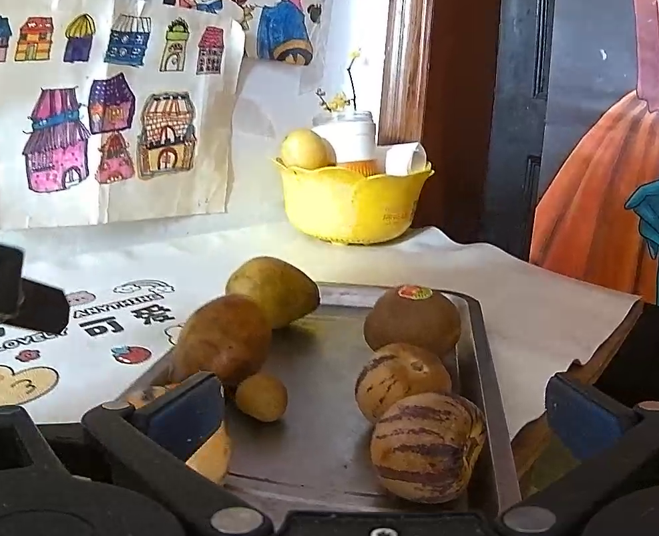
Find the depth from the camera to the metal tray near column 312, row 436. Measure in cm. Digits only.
25
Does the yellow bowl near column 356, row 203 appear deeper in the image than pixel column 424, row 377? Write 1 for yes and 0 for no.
1
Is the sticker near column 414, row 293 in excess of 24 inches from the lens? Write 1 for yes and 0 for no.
0
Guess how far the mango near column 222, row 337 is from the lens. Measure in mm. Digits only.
273
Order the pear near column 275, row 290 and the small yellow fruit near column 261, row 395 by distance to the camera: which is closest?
small yellow fruit
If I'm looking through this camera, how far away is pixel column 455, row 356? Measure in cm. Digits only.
34
